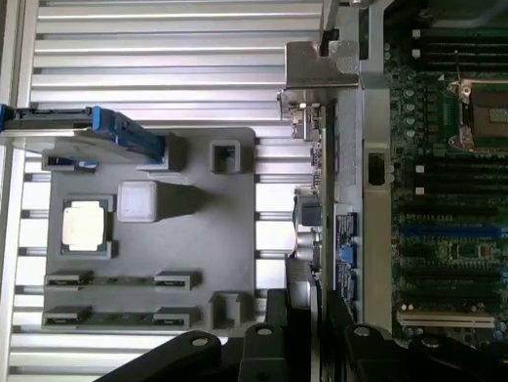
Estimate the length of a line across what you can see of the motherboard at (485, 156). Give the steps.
Physical span ≈ 31.2 cm
Edges: (485, 30), (485, 346)
Span in pixels = 346 − 30 = 316 px
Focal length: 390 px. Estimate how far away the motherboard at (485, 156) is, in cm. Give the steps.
Depth = focal length × physical span / span in pixels = 390 × 31.2 / 316 = 38.5 cm
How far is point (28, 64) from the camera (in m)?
0.431
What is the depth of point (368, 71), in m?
0.254
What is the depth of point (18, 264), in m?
0.406
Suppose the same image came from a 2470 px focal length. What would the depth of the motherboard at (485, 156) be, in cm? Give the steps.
Depth = focal length × physical span / span in pixels = 2470 × 31.2 / 316 = 243.9 cm
